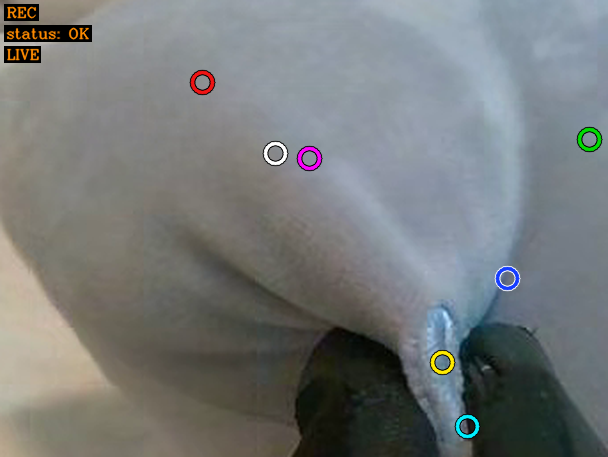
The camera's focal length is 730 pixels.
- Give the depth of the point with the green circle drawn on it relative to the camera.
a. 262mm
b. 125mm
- b
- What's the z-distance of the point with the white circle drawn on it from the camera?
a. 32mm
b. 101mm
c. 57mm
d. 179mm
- b
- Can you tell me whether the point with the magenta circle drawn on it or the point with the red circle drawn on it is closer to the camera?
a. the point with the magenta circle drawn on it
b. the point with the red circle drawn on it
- a
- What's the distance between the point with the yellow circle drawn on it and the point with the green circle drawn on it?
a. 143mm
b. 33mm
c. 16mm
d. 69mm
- d
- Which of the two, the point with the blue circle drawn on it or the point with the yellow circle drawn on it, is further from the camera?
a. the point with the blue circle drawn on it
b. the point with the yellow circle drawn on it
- a
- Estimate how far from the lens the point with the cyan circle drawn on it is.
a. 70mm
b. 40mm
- a
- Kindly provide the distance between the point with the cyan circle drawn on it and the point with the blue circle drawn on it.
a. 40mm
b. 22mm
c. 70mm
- a
